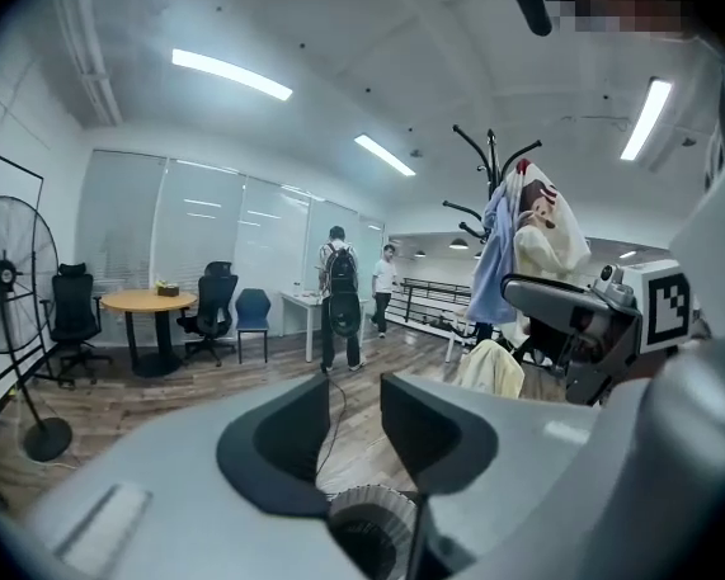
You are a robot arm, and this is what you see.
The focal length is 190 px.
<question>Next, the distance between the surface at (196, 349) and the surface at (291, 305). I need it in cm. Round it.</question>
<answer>151 cm or so.</answer>
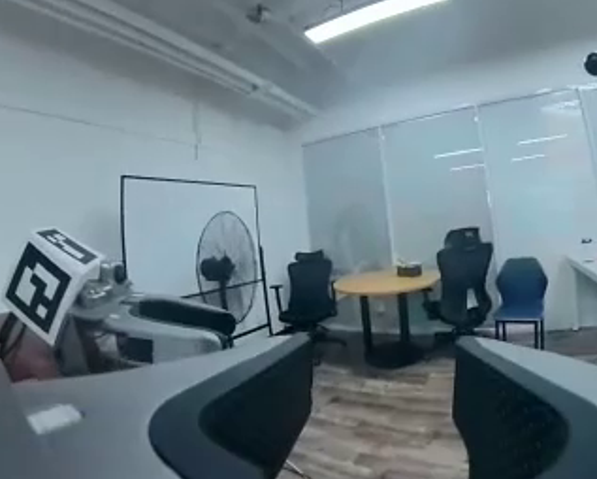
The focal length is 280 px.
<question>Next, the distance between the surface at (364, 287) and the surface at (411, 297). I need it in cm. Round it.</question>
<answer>77 cm or so.</answer>
